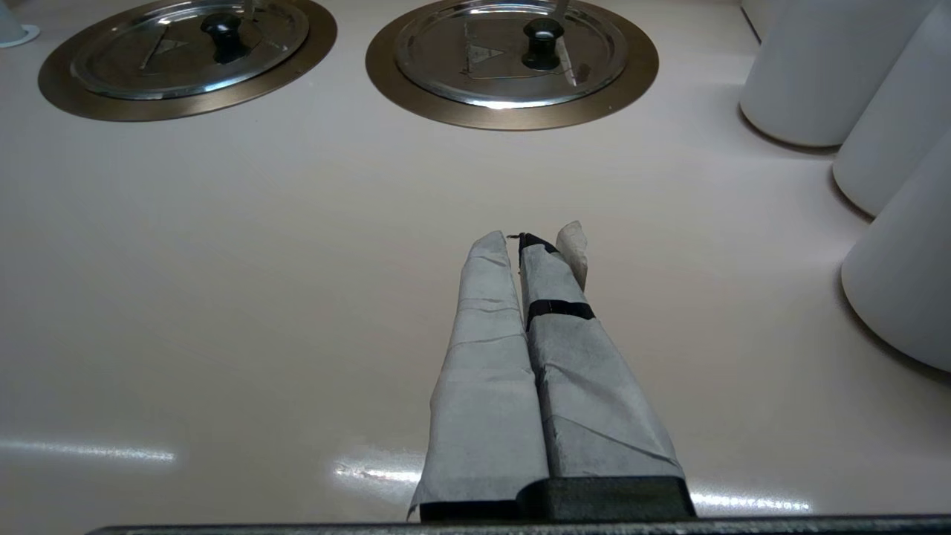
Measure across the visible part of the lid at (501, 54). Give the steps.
True span ≈ 22.6 cm
Edges: (395, 54), (626, 54)
Apparent span = 626 - 395 = 231 px
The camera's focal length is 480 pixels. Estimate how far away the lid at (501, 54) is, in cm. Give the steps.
Distance from the camera = focal length × true span / apparent span = 480 × 22.6 / 231 = 47.0 cm
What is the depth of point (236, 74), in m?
0.44
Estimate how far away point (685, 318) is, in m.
0.28
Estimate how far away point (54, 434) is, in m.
0.23
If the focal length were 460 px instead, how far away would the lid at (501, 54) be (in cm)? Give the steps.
Distance from the camera = focal length × true span / apparent span = 460 × 22.6 / 231 = 45.0 cm
